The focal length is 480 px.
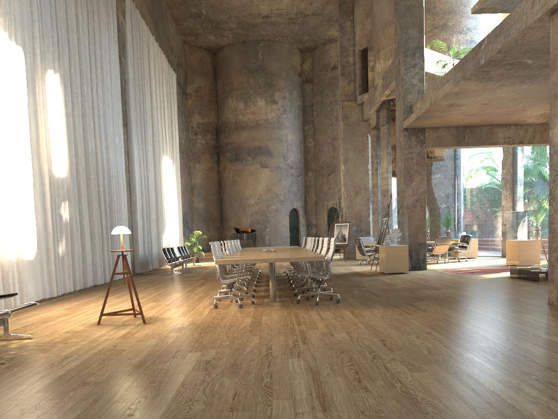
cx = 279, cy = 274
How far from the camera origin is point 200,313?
272 inches

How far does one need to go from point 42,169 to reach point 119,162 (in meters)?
4.71

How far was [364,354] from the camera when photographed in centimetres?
425

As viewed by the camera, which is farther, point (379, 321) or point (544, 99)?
point (544, 99)

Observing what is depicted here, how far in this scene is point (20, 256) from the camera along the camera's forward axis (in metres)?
7.85

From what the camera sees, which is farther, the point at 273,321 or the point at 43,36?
the point at 43,36

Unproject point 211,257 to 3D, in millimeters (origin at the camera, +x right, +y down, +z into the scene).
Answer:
(-3404, -829, 24027)

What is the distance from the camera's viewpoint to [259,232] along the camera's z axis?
2645cm

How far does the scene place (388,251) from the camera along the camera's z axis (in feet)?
40.2

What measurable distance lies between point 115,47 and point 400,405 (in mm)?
13635

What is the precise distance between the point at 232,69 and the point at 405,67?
15.6m

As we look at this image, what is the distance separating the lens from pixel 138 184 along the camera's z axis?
15.1m

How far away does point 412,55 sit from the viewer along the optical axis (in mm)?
12774

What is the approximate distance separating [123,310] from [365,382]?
13.7ft

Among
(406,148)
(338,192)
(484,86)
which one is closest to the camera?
(484,86)

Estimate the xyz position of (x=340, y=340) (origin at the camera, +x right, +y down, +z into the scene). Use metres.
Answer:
(0.62, 0.67, 4.85)

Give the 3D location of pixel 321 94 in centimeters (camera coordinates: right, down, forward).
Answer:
(241, -1010, 2696)

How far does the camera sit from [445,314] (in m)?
6.15

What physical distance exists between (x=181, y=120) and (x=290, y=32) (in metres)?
7.35

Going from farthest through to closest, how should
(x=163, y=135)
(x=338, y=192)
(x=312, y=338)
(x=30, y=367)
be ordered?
1. (x=338, y=192)
2. (x=163, y=135)
3. (x=312, y=338)
4. (x=30, y=367)

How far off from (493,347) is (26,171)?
7.78 meters

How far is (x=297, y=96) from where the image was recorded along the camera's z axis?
27007 millimetres

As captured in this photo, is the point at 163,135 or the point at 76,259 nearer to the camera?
the point at 76,259
